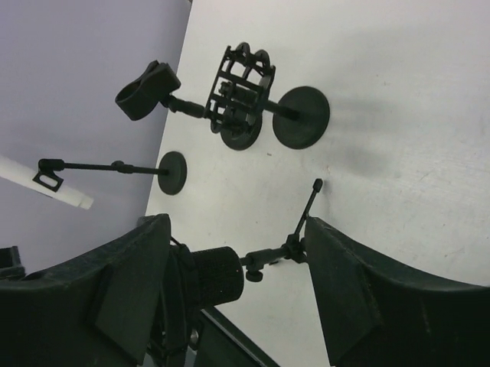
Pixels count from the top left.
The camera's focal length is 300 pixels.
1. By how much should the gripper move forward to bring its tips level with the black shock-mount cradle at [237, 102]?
0.209 m.
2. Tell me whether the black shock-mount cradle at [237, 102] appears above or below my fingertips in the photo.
Above.
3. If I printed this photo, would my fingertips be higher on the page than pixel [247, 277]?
Yes.
